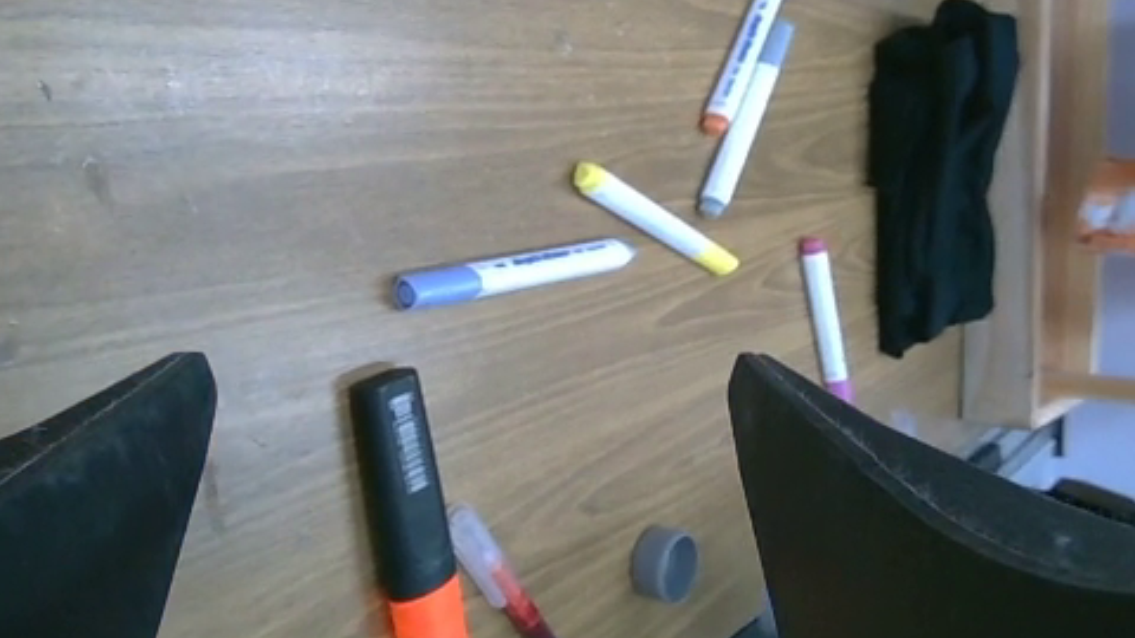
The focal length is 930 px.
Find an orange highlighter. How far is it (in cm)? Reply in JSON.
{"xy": [393, 443], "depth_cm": 29.6}
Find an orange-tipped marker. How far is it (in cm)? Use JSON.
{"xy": [750, 36], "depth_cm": 46.3}
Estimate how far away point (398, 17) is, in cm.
30.7
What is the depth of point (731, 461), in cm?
48.3
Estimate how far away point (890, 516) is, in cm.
8.9
